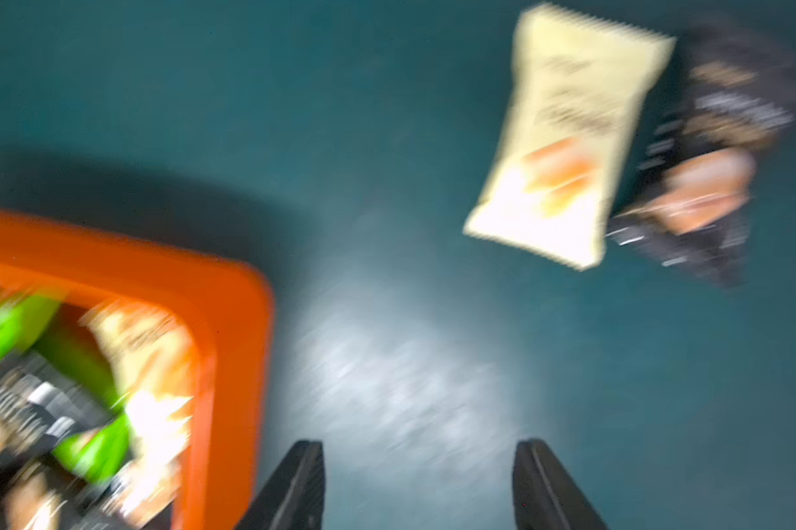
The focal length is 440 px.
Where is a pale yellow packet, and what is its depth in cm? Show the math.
Position in the image: (588, 65)
Endpoints: (507, 116), (626, 153)
Apparent span = sqrt((626 - 507)**2 + (153 - 116)**2) = 125 px
True span ~ 5.1 cm
Depth = focal length * true span / apparent span = 440 * 5.1 / 125 = 18.0 cm
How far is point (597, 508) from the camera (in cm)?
21.3
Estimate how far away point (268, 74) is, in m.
0.215
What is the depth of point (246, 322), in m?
0.204
